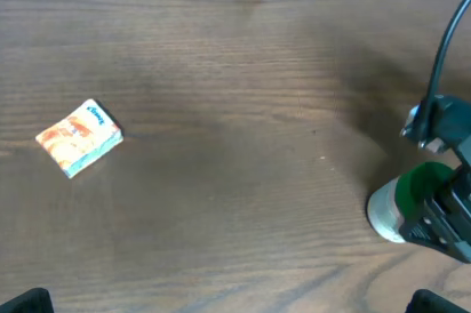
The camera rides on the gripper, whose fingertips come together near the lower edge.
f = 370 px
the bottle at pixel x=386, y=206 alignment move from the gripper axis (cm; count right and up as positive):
(17, -13)
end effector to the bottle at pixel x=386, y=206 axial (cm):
27
